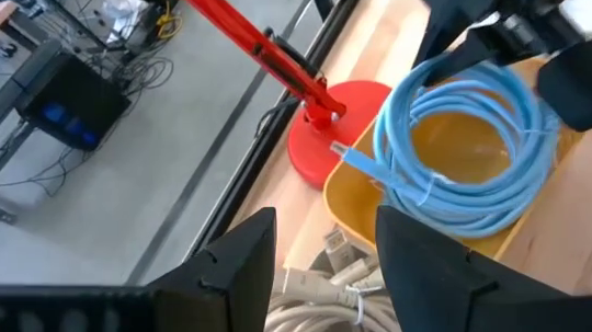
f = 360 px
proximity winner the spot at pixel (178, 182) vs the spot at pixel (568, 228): The spot at pixel (568, 228)
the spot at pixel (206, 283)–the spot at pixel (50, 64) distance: 2.67 m
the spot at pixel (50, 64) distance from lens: 2.16 m
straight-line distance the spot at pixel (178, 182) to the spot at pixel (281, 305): 1.75 m
